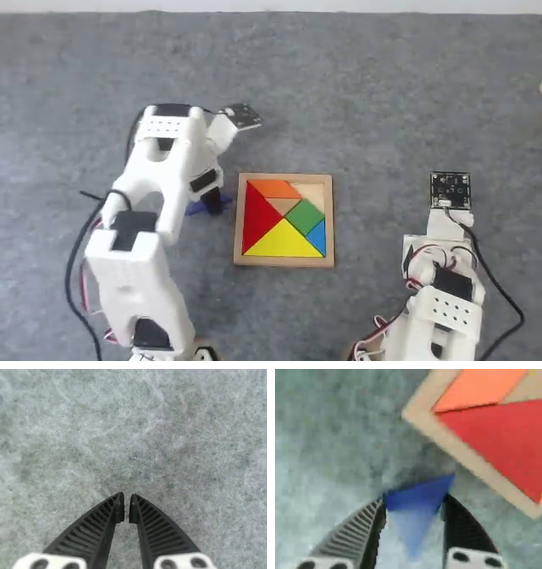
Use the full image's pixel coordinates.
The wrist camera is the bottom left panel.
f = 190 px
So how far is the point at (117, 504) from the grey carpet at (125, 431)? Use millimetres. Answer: 59 mm
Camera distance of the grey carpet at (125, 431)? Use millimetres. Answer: 145 mm
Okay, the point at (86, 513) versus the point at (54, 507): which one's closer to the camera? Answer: The point at (86, 513)
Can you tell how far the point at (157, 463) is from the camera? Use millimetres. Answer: 146 mm
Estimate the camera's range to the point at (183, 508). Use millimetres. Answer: 145 mm
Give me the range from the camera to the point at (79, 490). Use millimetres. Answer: 137 mm
